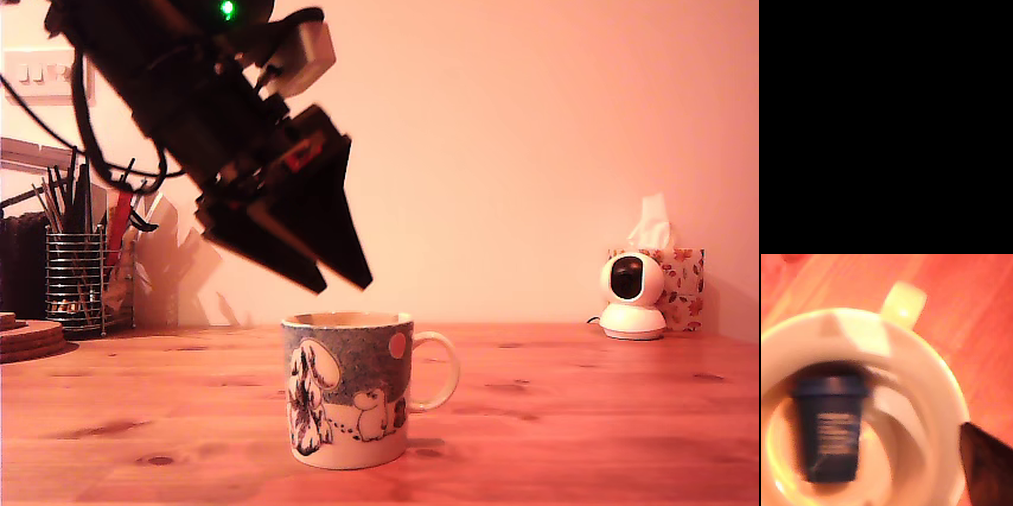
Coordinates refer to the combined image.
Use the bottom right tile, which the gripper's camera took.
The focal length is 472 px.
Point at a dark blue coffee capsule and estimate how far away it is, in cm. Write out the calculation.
Pixel: (830, 432)
Edges: (796, 425), (860, 422)
Apparent size = √((860 - 796)² + (425 - 422)²) = 64 px
Physical size ≈ 2.7 cm
Distance from the camera = focal length · physical size / apparent size = 472 · 2.7 / 64 = 19.9 cm
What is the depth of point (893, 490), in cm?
20.6
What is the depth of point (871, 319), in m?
0.162
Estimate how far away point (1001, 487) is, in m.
0.098
